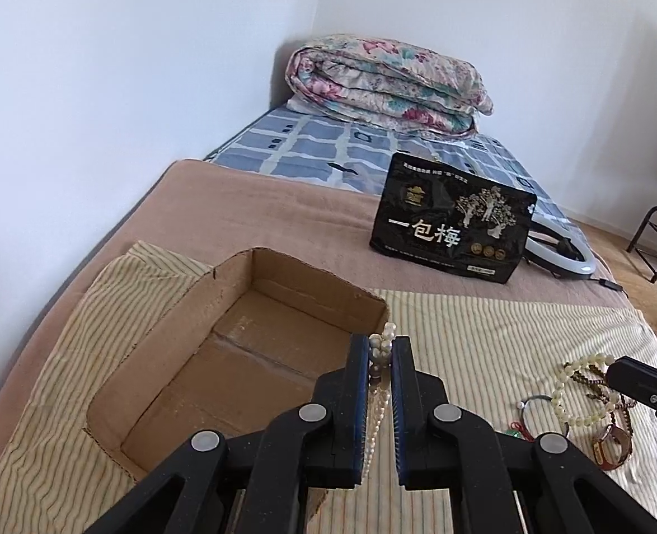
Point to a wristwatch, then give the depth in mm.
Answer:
(614, 445), 269 mm

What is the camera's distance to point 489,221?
0.473 metres

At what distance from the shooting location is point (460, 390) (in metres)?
0.333

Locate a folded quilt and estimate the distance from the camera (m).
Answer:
(388, 80), 1.050 m

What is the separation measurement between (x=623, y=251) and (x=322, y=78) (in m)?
1.931

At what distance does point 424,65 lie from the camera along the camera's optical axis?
980mm

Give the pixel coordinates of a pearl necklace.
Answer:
(379, 409)

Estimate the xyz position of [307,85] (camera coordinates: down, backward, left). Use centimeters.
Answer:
(-61.2, -105.8, 8.8)

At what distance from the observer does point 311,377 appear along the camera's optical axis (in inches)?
12.65

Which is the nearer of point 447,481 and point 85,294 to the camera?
point 447,481

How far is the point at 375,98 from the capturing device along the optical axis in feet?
3.569

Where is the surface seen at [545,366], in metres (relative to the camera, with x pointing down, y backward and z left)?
(0.132, -0.369, -0.276)

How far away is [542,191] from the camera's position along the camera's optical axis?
1.009 meters

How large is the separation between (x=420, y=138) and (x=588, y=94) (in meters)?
1.126

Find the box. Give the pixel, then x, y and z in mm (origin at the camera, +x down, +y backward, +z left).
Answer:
(164,353), at (76, -276, 148)

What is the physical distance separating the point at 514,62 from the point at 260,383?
175.2 centimetres

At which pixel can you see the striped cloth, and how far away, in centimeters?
(488,318), 42.9 centimeters

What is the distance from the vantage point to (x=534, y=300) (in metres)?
0.482

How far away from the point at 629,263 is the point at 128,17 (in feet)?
7.484

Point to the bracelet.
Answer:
(572, 398)

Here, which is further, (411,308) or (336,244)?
(336,244)

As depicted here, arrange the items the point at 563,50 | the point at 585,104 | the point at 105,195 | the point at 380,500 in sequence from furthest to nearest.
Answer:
the point at 585,104 → the point at 563,50 → the point at 105,195 → the point at 380,500

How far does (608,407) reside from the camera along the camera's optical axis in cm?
31.1
